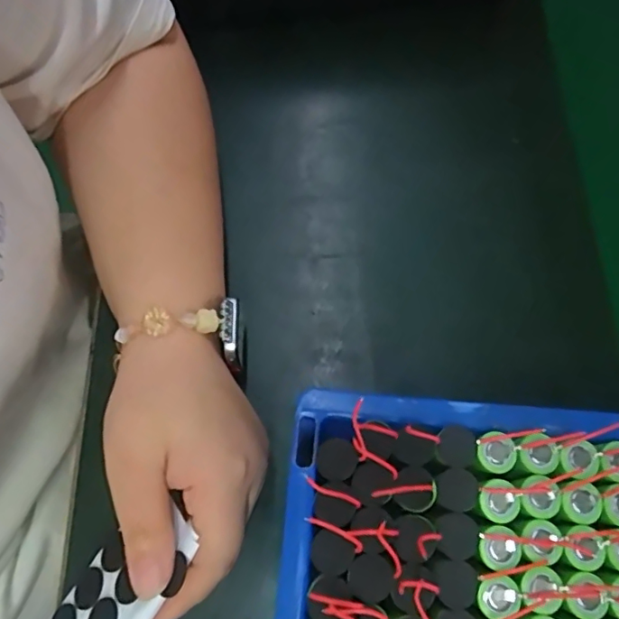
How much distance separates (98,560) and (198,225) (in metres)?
0.179

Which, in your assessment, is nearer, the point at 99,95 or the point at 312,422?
the point at 312,422

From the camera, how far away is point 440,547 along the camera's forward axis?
215 millimetres

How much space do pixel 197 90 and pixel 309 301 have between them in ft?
0.494

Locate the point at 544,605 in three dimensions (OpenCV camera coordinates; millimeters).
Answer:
(96, 120, 205)

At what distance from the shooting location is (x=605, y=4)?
50.9 centimetres

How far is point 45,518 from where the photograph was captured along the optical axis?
33.0cm

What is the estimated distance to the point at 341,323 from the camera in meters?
0.334

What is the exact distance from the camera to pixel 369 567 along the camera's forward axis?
21.5cm

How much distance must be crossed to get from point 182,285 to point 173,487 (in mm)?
102

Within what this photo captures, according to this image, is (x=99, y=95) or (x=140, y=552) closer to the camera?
(x=140, y=552)

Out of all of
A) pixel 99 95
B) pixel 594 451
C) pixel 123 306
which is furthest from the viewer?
pixel 99 95

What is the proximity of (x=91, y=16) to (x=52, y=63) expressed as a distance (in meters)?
0.030

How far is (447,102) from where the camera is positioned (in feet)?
1.285

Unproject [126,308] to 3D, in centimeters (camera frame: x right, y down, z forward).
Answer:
(-9.1, -0.1, 27.3)

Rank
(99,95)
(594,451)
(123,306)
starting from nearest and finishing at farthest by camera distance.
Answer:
(594,451) < (123,306) < (99,95)

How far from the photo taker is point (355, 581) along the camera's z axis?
0.704 feet

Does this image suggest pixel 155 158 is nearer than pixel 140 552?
No

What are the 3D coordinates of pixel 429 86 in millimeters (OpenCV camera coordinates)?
(96, -177, 404)

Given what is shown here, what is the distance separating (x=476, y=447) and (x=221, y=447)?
0.114 metres

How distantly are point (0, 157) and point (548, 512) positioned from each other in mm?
289

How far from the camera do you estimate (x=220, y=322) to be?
281mm

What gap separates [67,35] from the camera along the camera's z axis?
263 mm
